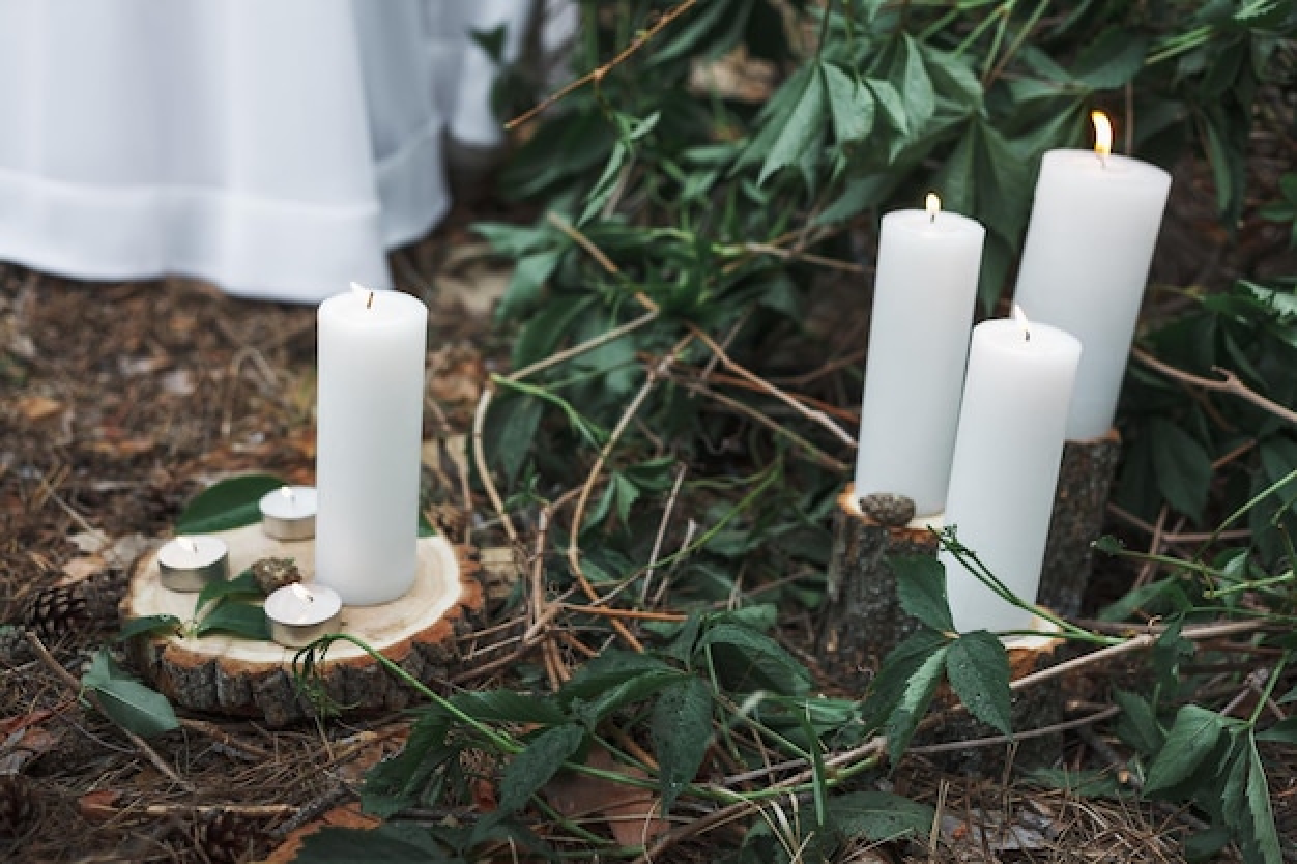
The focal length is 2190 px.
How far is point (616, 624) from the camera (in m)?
1.165
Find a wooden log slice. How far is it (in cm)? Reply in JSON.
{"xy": [274, 666], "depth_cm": 108.8}
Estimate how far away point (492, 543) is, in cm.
129.0
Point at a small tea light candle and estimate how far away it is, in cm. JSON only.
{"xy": [301, 614], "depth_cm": 109.7}
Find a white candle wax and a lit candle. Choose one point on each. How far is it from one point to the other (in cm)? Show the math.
White candle wax: at (1005, 465), depth ~ 108.8 cm
Lit candle: at (1092, 262), depth ~ 117.3 cm
Offset across the image ~ 12.3 cm
Depth offset = 117.3 - 108.8 = 8.5 cm
Straight-line distance = sqrt(offset across the image**2 + depth offset**2) = sqrt(12.3**2 + 8.5**2) = 15.0 cm
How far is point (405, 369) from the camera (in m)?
1.102
